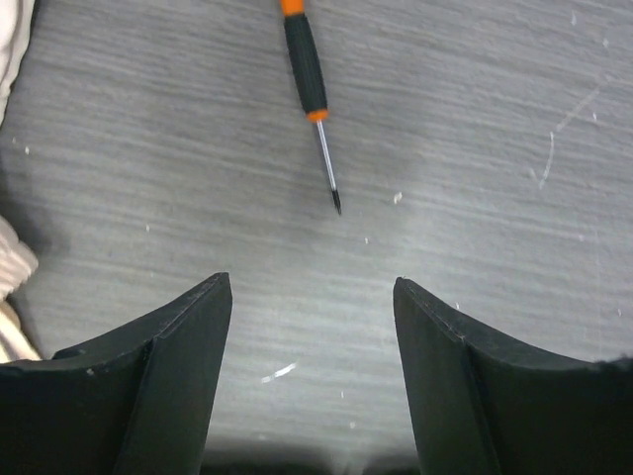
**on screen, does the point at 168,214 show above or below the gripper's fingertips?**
above

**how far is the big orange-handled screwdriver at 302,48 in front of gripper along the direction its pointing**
approximately 0.094 m

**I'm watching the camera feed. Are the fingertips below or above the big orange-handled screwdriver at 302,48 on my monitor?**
below

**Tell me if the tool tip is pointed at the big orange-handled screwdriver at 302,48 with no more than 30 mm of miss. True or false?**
false

